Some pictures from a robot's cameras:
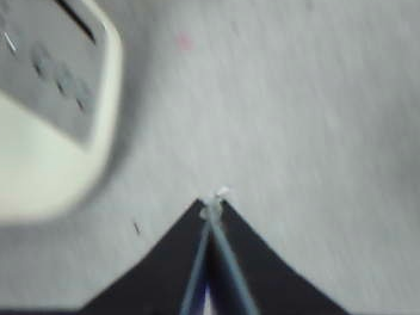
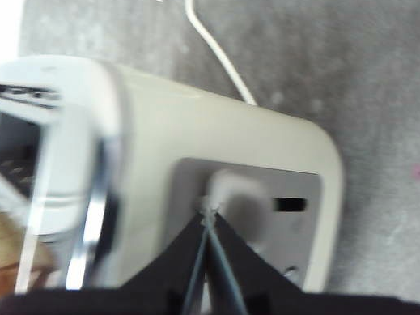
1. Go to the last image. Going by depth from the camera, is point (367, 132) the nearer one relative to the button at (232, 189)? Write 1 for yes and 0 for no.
0
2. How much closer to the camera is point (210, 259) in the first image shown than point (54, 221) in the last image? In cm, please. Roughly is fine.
3 cm
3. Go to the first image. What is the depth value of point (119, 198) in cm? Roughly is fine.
35 cm
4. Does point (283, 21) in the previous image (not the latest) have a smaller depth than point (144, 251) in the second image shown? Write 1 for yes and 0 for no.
0
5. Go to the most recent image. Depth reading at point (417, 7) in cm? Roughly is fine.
22 cm
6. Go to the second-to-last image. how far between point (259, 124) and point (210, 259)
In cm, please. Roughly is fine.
22 cm
